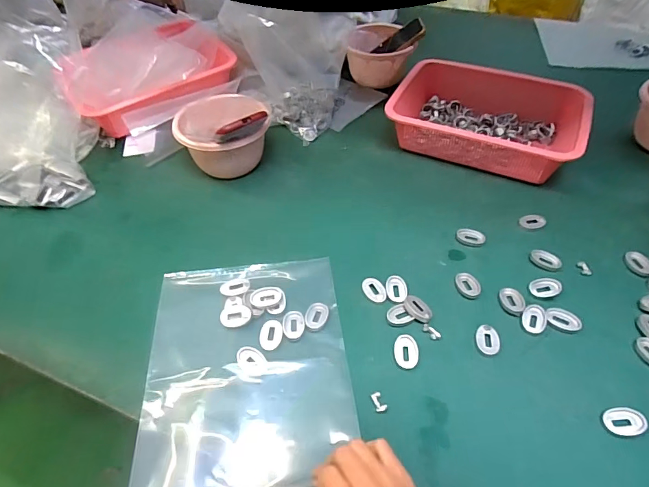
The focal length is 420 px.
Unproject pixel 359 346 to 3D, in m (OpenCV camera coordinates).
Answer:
(0.040, 0.117, 0.476)

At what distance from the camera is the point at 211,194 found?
2.219 ft

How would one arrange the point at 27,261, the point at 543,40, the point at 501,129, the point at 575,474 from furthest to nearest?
the point at 543,40 > the point at 501,129 > the point at 27,261 > the point at 575,474

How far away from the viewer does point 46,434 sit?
3.486 ft

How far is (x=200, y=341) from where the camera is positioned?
0.490 metres

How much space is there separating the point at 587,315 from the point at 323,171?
1.442 feet

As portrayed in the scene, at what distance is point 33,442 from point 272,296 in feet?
3.158

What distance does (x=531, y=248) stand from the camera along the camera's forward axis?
23.14 inches

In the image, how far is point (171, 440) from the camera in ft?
1.317

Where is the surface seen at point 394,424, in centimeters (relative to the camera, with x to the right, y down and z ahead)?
(7.1, 18.4, 42.2)

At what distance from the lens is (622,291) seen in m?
0.532

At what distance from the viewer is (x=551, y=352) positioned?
47.1 centimetres

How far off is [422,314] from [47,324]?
469mm

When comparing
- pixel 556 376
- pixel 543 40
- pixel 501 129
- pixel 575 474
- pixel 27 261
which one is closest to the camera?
pixel 575 474

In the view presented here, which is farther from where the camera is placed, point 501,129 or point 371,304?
point 501,129

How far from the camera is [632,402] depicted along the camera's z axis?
1.409ft

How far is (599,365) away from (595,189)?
335 mm

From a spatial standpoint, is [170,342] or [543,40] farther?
[543,40]

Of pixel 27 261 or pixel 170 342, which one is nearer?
pixel 170 342

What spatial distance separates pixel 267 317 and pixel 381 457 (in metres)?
0.222

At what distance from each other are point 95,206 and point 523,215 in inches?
26.20

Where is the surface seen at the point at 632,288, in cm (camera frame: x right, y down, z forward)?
(39.5, 5.8, 53.5)

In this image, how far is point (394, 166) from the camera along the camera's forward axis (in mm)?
717
